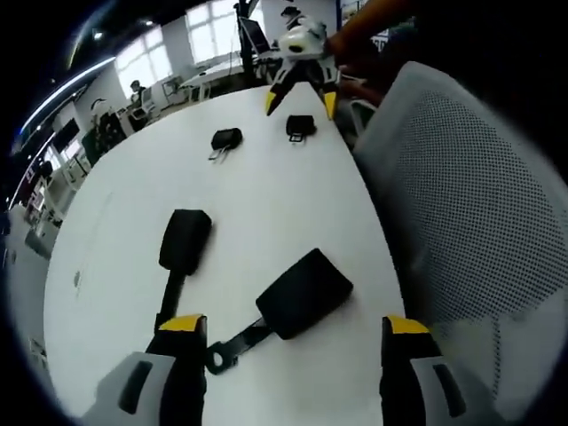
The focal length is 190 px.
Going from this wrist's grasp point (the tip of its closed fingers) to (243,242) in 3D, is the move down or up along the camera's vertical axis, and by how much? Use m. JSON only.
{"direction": "up", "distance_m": 0.040}

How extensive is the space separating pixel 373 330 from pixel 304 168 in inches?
8.60

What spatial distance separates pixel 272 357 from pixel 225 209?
0.580 ft

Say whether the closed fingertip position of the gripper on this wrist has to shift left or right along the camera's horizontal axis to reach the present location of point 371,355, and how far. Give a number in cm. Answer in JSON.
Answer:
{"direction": "right", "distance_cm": 7.0}

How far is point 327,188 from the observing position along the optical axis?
9.17 inches

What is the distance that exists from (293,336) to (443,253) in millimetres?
161

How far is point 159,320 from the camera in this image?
0.493ft

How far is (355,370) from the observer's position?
126 millimetres

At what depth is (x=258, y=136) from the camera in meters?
0.311

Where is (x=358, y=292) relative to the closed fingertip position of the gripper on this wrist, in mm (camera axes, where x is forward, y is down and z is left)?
(50, 6, -61)

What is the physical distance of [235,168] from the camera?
0.267 m

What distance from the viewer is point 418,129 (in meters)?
0.156

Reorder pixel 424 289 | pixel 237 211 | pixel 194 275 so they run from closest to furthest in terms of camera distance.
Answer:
pixel 424 289 → pixel 194 275 → pixel 237 211

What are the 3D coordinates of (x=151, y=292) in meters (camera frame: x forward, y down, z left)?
(0.173, 0.082, 0.173)

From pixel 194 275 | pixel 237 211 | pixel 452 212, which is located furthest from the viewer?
pixel 237 211

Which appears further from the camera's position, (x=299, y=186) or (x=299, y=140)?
(x=299, y=140)

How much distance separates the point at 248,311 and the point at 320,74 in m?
0.374

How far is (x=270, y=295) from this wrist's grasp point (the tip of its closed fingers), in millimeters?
40

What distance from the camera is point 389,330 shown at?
7.9cm

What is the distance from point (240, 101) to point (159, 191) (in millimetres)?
353

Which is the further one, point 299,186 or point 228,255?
point 299,186

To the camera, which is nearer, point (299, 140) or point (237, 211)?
point (237, 211)

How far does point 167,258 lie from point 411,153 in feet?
0.990

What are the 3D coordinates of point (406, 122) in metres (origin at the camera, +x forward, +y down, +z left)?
(0.171, -0.124, -0.139)

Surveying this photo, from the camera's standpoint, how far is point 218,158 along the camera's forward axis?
28.7 centimetres

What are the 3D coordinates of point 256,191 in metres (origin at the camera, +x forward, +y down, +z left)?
(0.239, -0.045, 0.047)

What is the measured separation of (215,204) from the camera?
0.233 m
